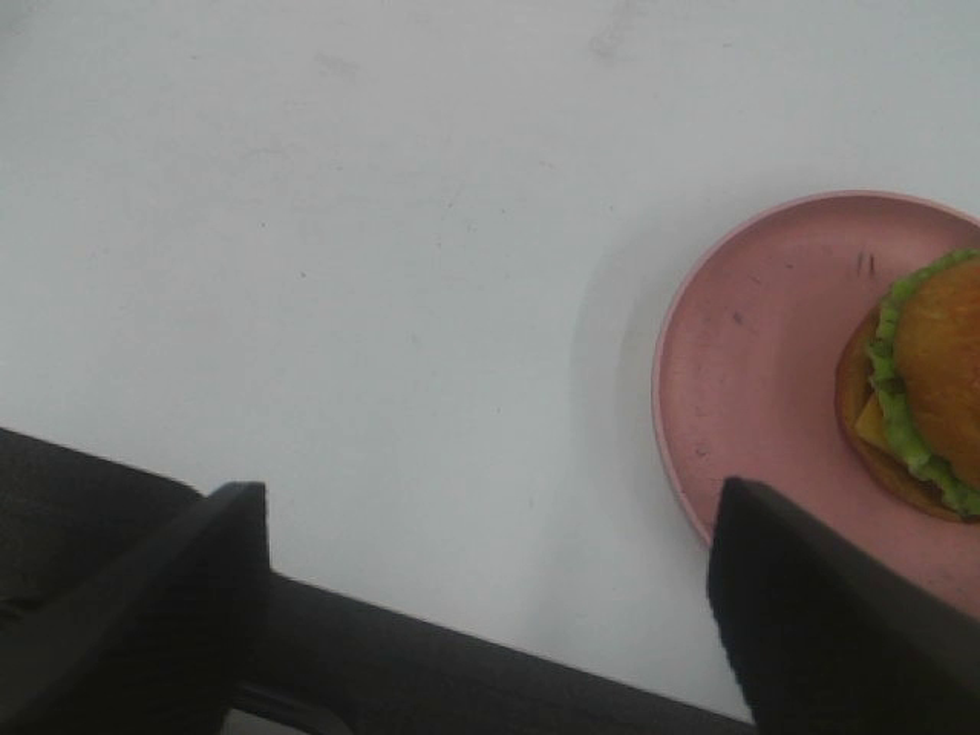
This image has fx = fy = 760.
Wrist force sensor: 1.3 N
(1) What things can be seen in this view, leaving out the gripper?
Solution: A burger, a pink plate, a white tabletop
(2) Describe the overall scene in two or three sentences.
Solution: A pink plate holding a burger with lettuce and cheese sits at the right side of a white, slightly marked surface, partly cut off by the edge of the photo. Two dark gripper fingers reach in from the bottom, and a dark area lies beyond the surface's lower edge. The rest of the surface is empty.
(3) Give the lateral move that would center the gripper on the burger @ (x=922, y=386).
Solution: 16 cm right.
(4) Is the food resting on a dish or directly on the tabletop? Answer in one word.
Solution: Dish
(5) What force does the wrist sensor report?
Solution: 1.3 N
